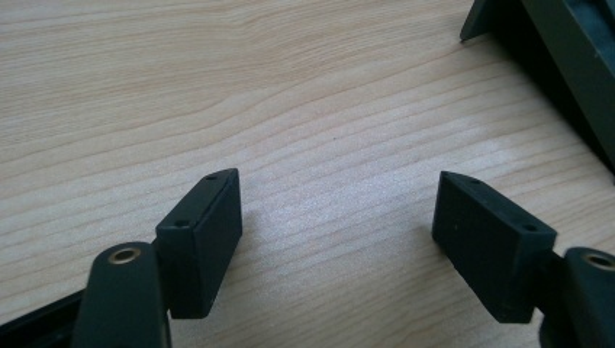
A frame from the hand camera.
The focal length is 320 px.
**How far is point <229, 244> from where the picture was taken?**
82 millimeters.

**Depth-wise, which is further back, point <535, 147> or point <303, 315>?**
Point <535, 147>.

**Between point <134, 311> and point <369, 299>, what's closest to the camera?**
Point <134, 311>.

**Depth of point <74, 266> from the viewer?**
100 millimeters.

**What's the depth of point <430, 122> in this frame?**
130 millimeters.

